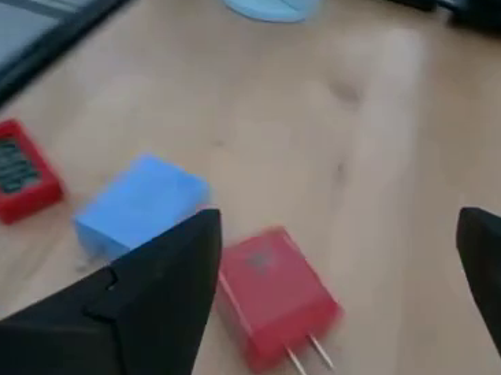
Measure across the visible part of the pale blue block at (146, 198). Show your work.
Physical span ~ 6.2 cm
Opposite edges: (81, 240), (186, 173)
Span in the image = sqrt((186 - 81)**2 + (240 - 173)**2) = 125 px
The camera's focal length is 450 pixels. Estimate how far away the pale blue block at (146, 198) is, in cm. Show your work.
Distance = focal length * physical span / span in the image = 450 * 6.2 / 125 = 22.3 cm
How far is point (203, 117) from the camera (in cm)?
32.5
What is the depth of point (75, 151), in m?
0.28
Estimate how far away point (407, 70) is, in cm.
41.7
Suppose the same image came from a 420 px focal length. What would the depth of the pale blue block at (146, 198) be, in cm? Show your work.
Distance = focal length * physical span / span in the image = 420 * 6.2 / 125 = 20.8 cm
